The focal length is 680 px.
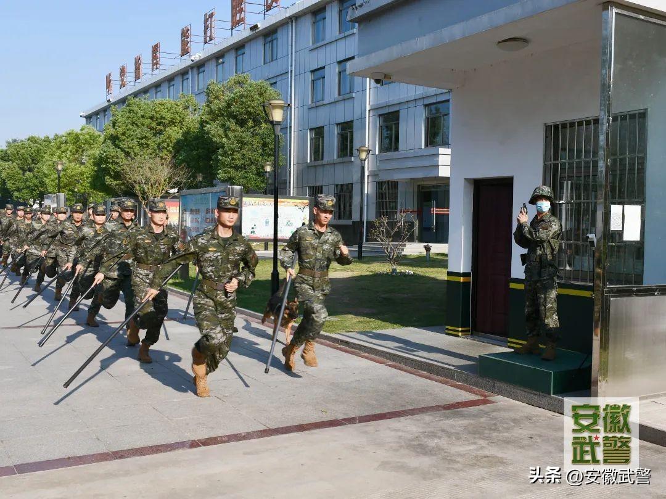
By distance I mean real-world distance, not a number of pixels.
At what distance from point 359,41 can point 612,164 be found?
4890 mm

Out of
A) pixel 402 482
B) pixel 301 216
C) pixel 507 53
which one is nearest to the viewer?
pixel 402 482

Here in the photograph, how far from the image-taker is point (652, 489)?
4.84 metres

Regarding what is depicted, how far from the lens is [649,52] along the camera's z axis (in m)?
7.04

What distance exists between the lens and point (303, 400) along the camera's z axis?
7055mm

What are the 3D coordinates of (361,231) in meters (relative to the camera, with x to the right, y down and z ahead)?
(1.15, -0.73, 27.88)

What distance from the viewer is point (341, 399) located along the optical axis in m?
7.12

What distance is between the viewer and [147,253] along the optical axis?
29.7 feet

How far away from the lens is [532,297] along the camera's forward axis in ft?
25.1

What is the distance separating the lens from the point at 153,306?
28.0ft

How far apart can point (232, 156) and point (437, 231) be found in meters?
13.0

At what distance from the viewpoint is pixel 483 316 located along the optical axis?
34.3ft

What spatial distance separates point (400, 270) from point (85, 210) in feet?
33.2

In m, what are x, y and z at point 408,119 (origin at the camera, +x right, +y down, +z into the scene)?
(4.14, -7.13, 37.22)

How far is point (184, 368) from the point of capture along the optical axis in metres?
8.46

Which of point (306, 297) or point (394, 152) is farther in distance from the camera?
point (394, 152)

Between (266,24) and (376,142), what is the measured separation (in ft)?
45.5

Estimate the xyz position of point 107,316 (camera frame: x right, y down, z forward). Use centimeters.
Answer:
(-423, 126, 1275)

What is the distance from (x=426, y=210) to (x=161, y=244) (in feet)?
102

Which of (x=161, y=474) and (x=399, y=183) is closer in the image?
(x=161, y=474)

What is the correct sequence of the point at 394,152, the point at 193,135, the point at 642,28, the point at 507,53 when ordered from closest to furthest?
the point at 642,28, the point at 507,53, the point at 394,152, the point at 193,135

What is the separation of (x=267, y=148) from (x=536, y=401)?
36.0 meters

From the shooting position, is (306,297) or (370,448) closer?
(370,448)
